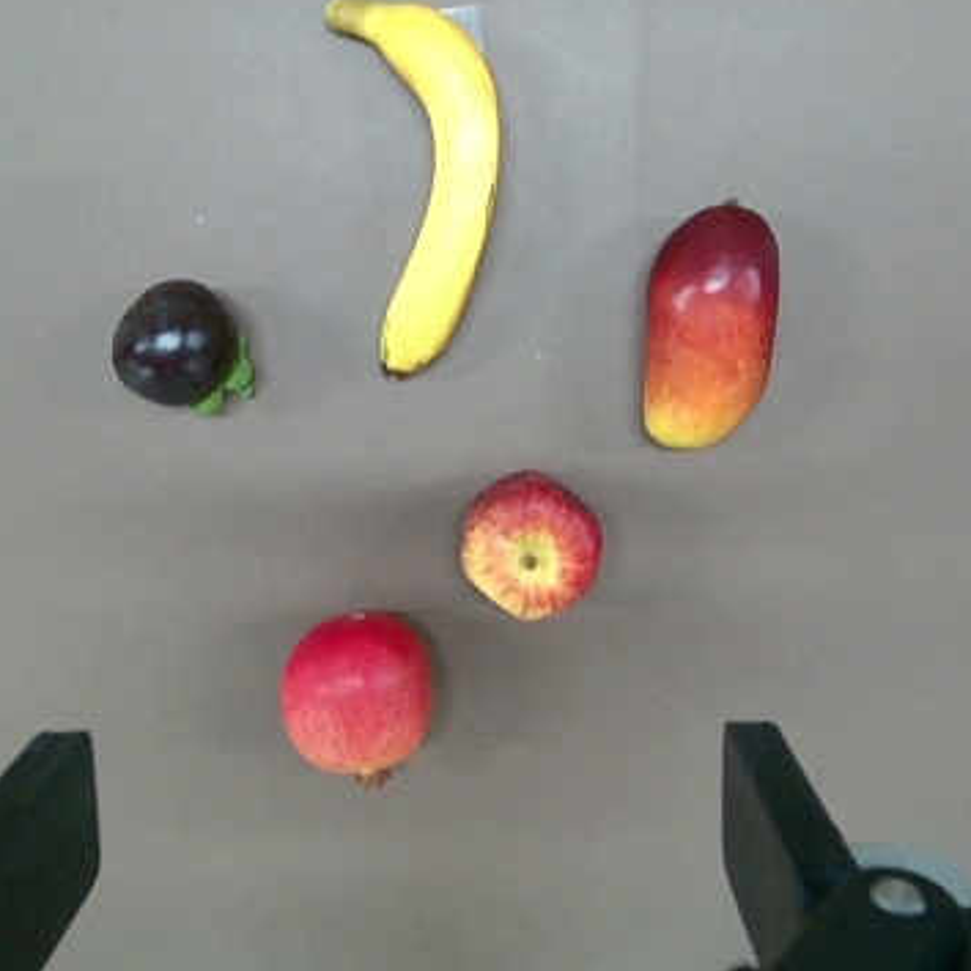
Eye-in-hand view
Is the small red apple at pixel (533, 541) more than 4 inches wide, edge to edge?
No
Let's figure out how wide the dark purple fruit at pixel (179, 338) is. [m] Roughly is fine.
0.06 metres
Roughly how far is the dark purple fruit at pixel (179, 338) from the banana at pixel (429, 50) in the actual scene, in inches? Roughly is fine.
7 inches
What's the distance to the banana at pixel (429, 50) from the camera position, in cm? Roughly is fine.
51 centimetres
